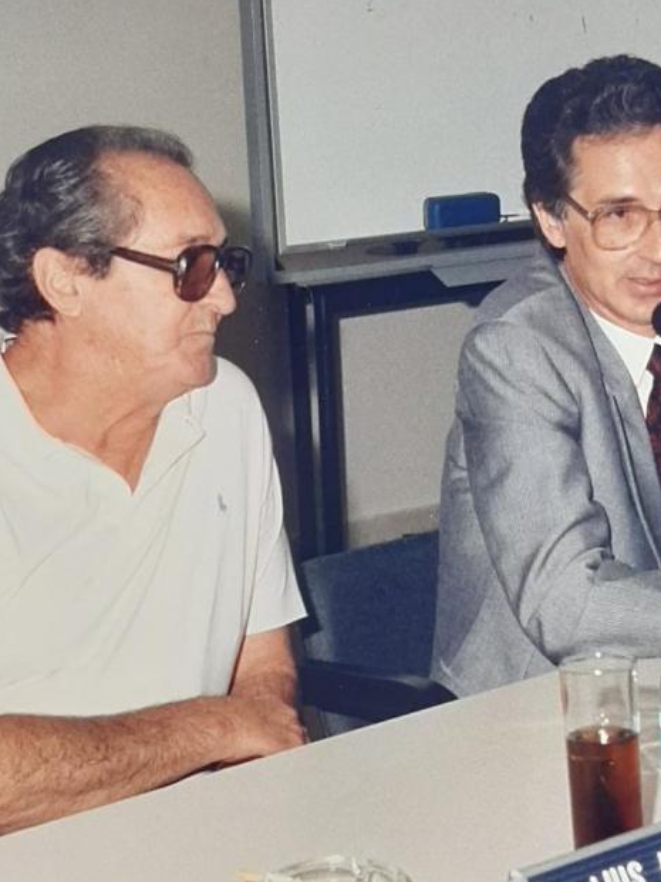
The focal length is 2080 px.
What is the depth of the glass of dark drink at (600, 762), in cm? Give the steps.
Endpoints: (595, 653), (609, 839)
Physical size: about 14.8 cm
Apparent size = sqrt((609 - 595)^2 + (839 - 653)^2) = 187 px
Distance from the camera = focal length * physical size / apparent size = 2080 * 14.8 / 187 = 164.6 cm
